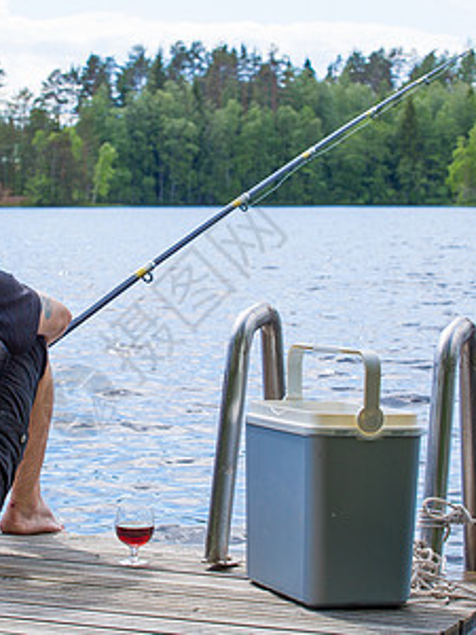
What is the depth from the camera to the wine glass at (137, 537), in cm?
392.8
